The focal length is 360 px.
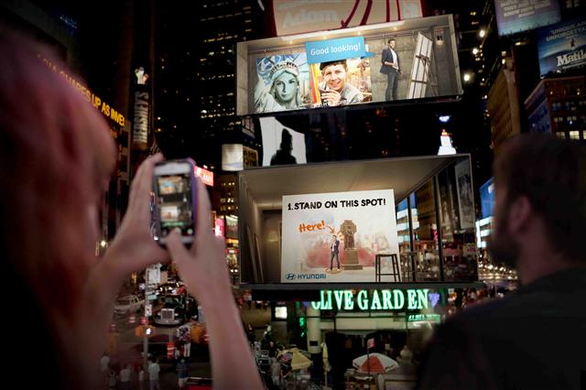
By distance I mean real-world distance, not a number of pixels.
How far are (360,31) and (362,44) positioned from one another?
430 mm

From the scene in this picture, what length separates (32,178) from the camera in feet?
3.09

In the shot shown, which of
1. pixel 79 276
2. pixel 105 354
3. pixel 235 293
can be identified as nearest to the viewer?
pixel 79 276

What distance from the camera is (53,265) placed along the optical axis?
3.03 ft

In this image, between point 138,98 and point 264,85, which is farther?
point 138,98

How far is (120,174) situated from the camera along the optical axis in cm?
5425

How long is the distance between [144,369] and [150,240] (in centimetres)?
2273

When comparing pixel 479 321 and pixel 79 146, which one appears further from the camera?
pixel 479 321

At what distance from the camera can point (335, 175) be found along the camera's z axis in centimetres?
1045

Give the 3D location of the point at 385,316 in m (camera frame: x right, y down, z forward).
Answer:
(4.00, 5.23, 15.41)

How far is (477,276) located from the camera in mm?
9438

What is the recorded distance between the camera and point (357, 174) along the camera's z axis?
34.3 feet

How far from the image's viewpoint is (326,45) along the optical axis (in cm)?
1141

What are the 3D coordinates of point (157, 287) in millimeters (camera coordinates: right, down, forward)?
(-16596, 11308, 43969)

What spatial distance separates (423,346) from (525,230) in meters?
0.78

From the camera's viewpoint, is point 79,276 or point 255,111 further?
point 255,111

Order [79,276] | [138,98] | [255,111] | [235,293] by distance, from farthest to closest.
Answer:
[138,98], [235,293], [255,111], [79,276]

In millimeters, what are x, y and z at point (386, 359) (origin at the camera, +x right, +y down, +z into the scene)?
(3650, 6391, 13914)

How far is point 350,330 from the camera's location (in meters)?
16.0

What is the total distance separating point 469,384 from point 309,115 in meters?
11.8

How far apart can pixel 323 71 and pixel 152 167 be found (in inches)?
430

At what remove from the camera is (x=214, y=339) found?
1.11 meters

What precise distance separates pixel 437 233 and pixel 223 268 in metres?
12.4
